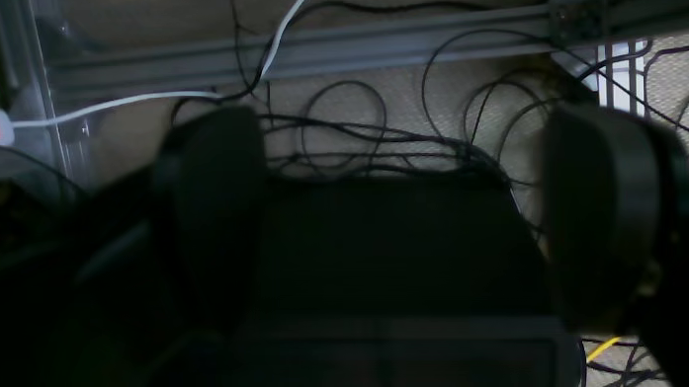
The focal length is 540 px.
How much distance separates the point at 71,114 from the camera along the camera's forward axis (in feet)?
2.719

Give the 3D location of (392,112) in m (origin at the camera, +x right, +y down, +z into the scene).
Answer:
(0.074, -0.121, 0.791)

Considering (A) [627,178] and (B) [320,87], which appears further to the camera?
(B) [320,87]

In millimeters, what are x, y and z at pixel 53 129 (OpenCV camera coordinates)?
(-414, -93, 833)

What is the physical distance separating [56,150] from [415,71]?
535mm

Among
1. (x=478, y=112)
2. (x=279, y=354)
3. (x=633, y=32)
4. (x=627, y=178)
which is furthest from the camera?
(x=478, y=112)

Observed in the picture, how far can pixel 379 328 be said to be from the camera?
1.111 feet

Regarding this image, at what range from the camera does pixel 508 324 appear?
1.046 feet

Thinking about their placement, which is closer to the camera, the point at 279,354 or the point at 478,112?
the point at 279,354

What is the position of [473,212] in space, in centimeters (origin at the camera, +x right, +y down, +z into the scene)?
(13.4, 2.0, 54.5)

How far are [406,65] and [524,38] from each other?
170 millimetres

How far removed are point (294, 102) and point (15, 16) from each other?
1.319ft

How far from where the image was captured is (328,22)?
0.790 m

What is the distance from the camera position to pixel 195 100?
2.765 feet

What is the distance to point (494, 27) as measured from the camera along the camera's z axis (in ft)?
2.334

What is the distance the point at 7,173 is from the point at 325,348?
64.0 centimetres

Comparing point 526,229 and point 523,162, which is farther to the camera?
point 523,162

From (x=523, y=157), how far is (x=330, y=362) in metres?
0.520

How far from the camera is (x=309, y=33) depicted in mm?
777

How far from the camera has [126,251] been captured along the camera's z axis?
0.260 ft

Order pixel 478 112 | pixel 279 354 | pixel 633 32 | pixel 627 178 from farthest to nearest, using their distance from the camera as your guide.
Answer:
pixel 478 112 → pixel 633 32 → pixel 279 354 → pixel 627 178

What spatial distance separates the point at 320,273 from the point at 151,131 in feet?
1.780

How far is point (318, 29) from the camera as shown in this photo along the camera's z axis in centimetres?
77.7
